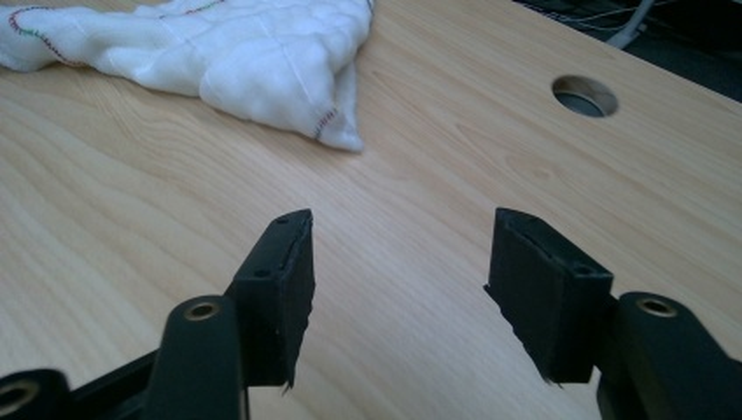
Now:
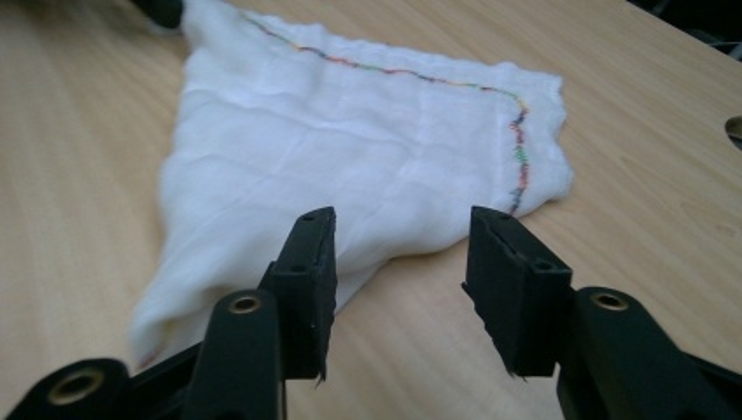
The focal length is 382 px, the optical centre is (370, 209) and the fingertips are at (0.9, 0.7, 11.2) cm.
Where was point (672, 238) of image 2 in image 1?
[495, 189]
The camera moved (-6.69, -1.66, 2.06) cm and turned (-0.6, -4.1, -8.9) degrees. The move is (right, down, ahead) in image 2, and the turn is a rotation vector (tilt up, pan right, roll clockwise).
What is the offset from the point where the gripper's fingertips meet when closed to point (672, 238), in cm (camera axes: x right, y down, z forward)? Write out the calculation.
Same point in image 1: (495, 189)
Lens distortion: small
Without the rotation = (495, 189) rotated by (0.6, 4.1, 8.9) degrees = (528, 207)
Shift in x = 528 - 672 = -144 px
Pixels from centre = 528 - 370 = 158 px
Depth = (focal length * move right - pixels from centre * move ahead) / shift = (382 * (-6.69) - 158 * 2.06) / (-144) = (-2555.58 - 325.48) / (-144) = -2881.06 / (-144) = 20.0 cm
Right of the camera ≈ 16.0 cm
Down from the camera ≈ 1.6 cm
From the fingertips = (right, down, depth) - fingertips = (16.0, 1.6, 20.0) - (0.9, 0.7, 11.2) = (15.1, 0.9, 8.8) cm
Would closing now pinch that exact spot? no
